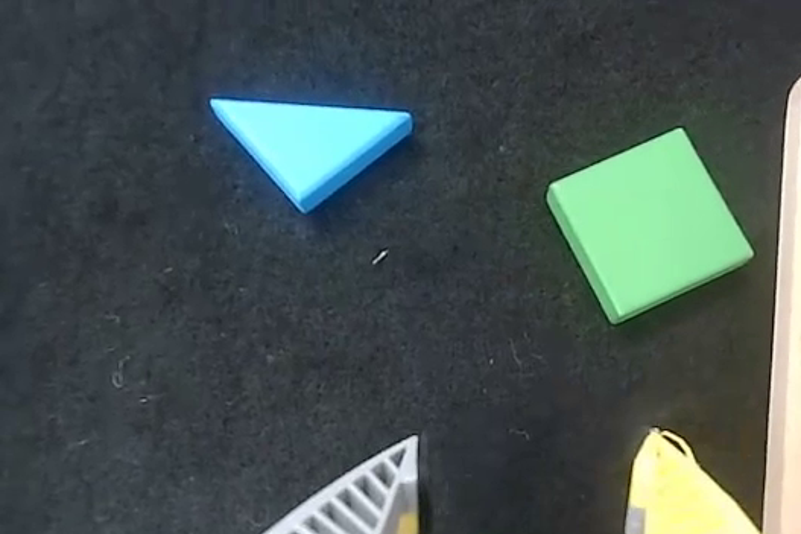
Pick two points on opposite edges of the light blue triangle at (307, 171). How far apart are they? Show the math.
Physical size ≈ 2.5 cm
Edges: (304, 212), (312, 106)
Size in pixels = √((312 - 304)² + (212 - 106)²) = 106 px
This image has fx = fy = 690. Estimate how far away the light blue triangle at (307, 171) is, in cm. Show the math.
Depth = focal length × physical size / size in pixels = 690 × 2.5 / 106 = 16.3 cm
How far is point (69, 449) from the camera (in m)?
0.15
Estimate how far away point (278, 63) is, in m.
0.17
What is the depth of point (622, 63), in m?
0.17
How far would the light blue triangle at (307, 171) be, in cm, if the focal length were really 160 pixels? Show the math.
Depth = focal length × physical size / size in pixels = 160 × 2.5 / 106 = 3.8 cm
